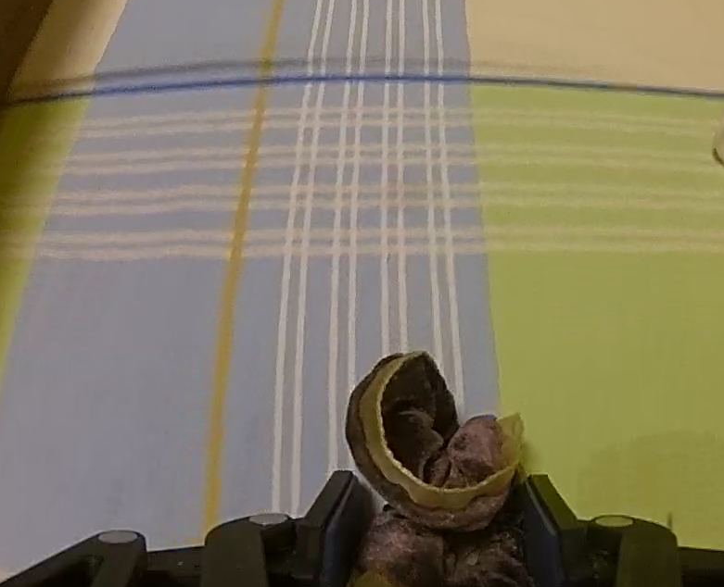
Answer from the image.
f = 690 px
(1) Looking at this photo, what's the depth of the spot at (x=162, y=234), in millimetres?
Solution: About 211 millimetres
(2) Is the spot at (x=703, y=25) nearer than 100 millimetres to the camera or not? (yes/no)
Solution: No
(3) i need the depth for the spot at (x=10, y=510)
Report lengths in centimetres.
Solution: About 16.7 centimetres
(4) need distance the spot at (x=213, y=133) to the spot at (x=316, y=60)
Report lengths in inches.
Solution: About 1.9 inches
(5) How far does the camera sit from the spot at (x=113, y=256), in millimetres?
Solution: About 207 millimetres
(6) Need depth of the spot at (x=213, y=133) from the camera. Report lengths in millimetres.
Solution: About 231 millimetres
